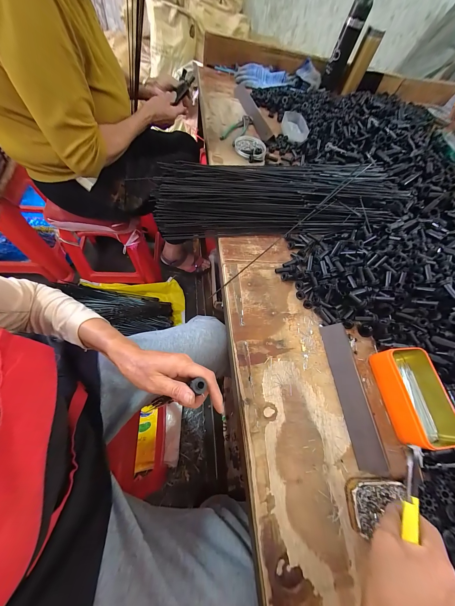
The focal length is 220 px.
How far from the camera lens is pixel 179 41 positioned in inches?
57.20

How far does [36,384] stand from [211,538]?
1.193 feet

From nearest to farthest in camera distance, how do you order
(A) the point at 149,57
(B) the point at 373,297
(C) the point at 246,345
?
(C) the point at 246,345
(B) the point at 373,297
(A) the point at 149,57

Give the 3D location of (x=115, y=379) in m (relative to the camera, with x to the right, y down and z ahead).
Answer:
(-0.207, 0.143, 0.402)

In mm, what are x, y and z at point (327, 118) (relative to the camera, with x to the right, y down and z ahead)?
(320, -591, 692)

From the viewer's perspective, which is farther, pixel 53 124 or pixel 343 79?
pixel 343 79

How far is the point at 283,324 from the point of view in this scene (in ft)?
1.325

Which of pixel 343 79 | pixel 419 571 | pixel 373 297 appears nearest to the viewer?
pixel 419 571

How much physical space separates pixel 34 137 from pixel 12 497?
0.692 m

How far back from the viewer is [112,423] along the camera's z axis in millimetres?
432

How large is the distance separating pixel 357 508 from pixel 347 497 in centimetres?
1.4

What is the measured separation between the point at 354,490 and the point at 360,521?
0.105ft

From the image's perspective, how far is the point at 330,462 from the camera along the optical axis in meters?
0.315

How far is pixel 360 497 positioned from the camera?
29.0 centimetres

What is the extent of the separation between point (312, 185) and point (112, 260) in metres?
1.398

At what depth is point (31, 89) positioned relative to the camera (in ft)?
1.349

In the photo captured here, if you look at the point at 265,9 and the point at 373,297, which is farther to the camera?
the point at 265,9

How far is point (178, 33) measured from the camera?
1.374 meters

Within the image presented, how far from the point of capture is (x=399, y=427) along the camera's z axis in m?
0.341

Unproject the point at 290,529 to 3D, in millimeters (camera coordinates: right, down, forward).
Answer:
(80, 289, 277)

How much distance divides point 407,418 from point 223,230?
1.521 feet

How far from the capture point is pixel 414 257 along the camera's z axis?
1.396 ft

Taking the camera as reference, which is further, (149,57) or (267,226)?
(149,57)
